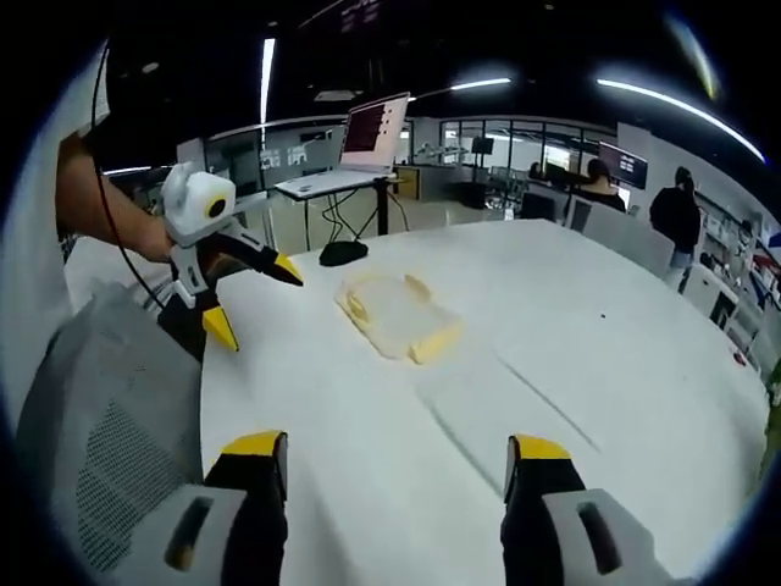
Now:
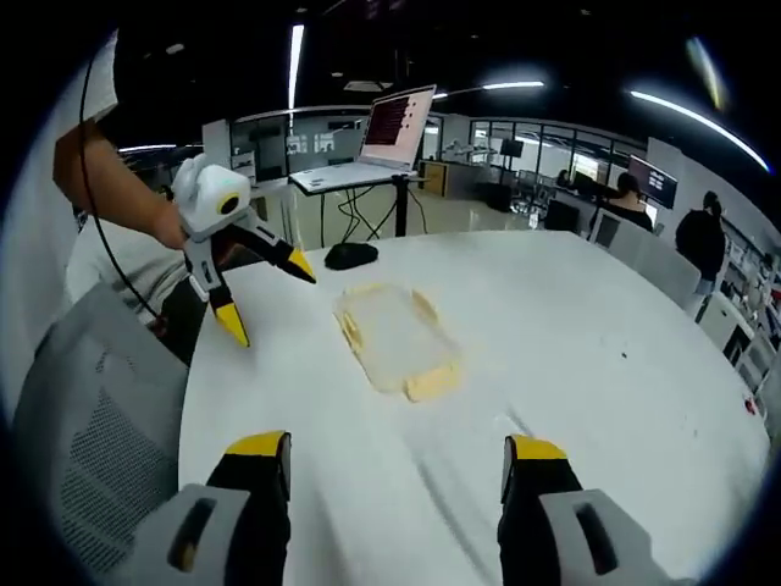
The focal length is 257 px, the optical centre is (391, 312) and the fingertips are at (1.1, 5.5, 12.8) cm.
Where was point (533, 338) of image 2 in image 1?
[521, 307]
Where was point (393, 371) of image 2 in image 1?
[398, 341]
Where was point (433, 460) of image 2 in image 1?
[445, 409]
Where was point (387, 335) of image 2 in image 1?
[388, 313]
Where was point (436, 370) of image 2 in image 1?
[437, 337]
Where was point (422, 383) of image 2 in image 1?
[426, 349]
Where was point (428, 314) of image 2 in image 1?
[423, 293]
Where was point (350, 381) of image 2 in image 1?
[360, 352]
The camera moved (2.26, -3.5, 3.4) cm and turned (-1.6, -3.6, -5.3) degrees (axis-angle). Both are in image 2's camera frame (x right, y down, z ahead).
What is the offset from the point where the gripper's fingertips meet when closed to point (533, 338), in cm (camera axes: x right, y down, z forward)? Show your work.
Same point in image 1: (521, 307)
Lens distortion: too large to triangulate
Depth by eye ≈ 31.5 cm
Right of the camera ≈ 19.6 cm
Down from the camera ≈ 3.7 cm
From the fingertips = (right, down, depth) - fingertips = (19.6, 3.7, 31.5) - (1.1, 5.5, 12.8) = (18.5, -1.8, 18.7) cm
Between the fingers? no
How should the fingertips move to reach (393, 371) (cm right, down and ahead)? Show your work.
Same point in image 1: (398, 341)
Lens distortion: small
Without the rotation = (398, 341) rotated by (1.6, 3.6, 5.3) degrees = (412, 335)
Parallax in y = 335 - 371 = -36 px
Pixels from centre = 335 - 312 = 23 px
Depth = (focal length · move down - pixels from centre · move ahead) / parallax = (257 · (-3.5) - 23 · 3.4) / (-36) = (-899.5 - 78.2) / (-36) = -977.7 / (-36) = 27.2 cm
Right of the camera ≈ 0.2 cm
Down from the camera ≈ 6.4 cm
From the fingertips = (right, down, depth) - fingertips = (0.2, 6.4, 27.2) - (1.1, 5.5, 12.8) = (-0.9, 0.9, 14.4) cm
Between the fingers? no
